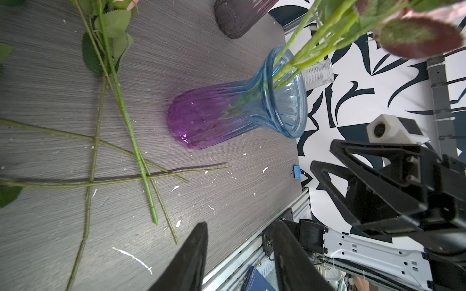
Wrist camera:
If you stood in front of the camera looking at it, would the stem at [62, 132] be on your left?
no
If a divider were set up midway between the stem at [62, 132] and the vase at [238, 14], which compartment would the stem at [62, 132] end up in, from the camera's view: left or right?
left
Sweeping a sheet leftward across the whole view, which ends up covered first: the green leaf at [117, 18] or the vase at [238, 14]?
the vase
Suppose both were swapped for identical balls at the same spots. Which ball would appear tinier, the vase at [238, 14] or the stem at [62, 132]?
the vase
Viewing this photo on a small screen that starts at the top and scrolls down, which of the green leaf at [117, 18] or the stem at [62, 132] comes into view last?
the stem
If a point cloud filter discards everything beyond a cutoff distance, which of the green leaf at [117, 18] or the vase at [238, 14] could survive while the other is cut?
the green leaf
